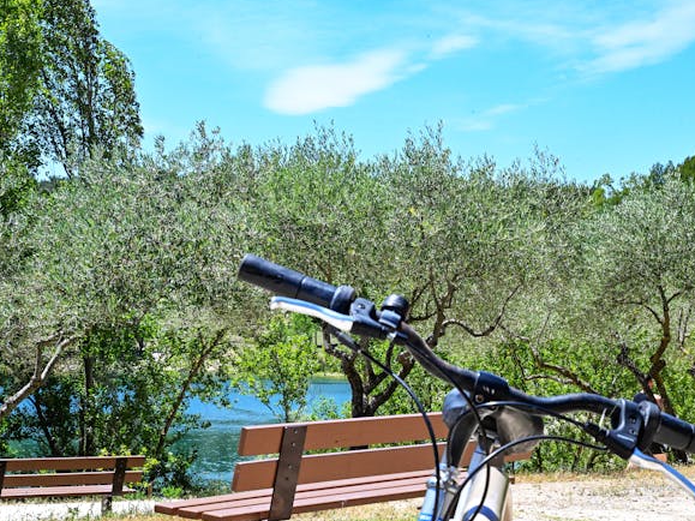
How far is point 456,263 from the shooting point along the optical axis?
49.8ft

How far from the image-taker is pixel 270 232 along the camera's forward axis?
15762 millimetres

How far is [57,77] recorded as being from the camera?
28.5 metres

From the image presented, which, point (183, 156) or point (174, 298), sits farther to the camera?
point (183, 156)

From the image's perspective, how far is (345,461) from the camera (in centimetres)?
584

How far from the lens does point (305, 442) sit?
214 inches

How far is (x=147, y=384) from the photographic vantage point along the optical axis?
18.1 metres

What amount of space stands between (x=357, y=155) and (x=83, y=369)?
7978mm

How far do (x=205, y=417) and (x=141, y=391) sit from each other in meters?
16.1

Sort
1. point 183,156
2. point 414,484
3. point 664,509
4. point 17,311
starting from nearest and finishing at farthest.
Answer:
1. point 414,484
2. point 664,509
3. point 17,311
4. point 183,156

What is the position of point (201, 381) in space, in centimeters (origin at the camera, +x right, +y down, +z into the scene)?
(-301, 248, 1851)

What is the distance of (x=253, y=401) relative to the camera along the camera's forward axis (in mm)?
36914

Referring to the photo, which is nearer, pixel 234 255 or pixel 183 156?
pixel 234 255

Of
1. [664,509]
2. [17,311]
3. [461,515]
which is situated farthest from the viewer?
[17,311]

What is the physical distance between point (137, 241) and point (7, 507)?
488 centimetres

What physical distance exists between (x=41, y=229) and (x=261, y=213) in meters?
3.80

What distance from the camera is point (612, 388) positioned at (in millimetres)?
21135

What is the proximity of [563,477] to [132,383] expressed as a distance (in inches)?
348

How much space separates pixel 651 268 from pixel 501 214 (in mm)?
3397

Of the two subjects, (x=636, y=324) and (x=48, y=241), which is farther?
(x=636, y=324)

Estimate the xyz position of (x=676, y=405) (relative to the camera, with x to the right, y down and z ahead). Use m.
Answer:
(8.40, 3.70, 23.33)

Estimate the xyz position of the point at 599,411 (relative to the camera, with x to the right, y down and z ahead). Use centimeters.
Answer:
(50, 30, 183)

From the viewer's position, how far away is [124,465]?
11564mm
